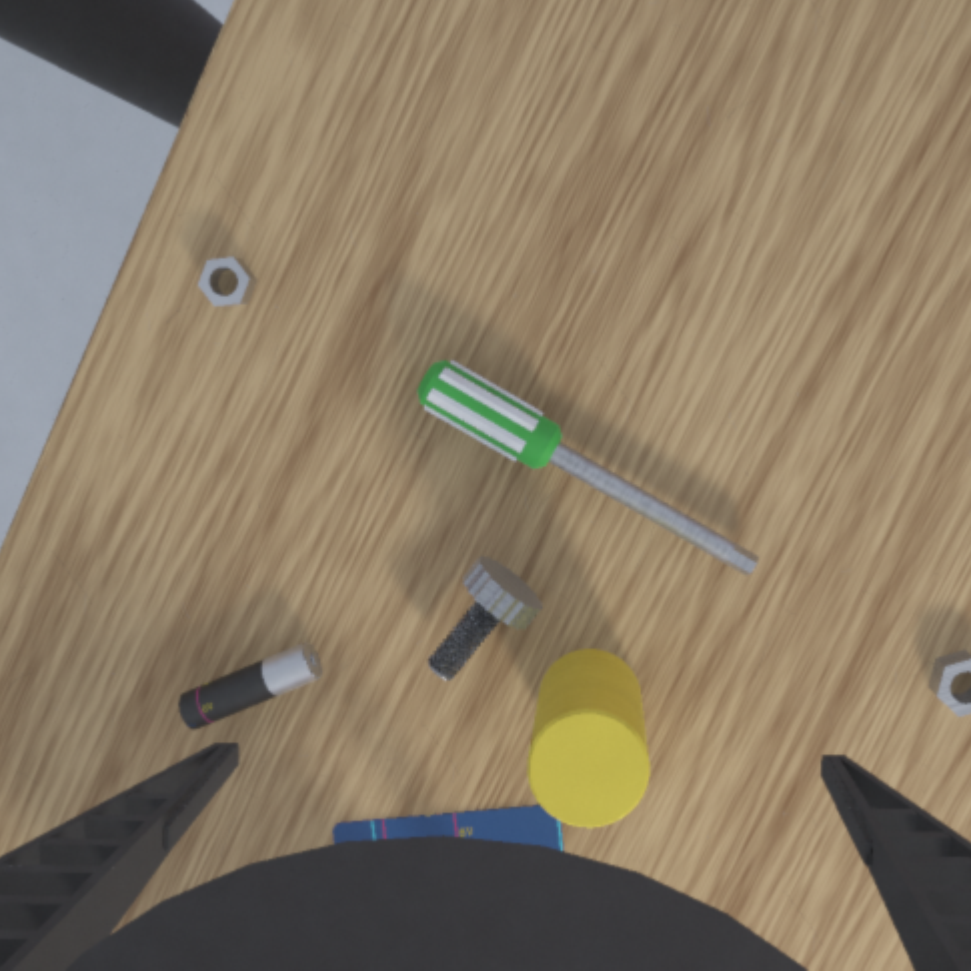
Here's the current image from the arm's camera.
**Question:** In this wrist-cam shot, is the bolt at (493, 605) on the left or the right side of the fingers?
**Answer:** left

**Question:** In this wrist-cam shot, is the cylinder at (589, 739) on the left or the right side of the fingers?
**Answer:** right

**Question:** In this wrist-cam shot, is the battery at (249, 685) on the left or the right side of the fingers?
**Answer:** left

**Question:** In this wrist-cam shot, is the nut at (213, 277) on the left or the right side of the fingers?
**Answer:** left

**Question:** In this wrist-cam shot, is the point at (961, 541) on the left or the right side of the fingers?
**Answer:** right

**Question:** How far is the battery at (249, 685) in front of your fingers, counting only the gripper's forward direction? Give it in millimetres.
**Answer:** 175

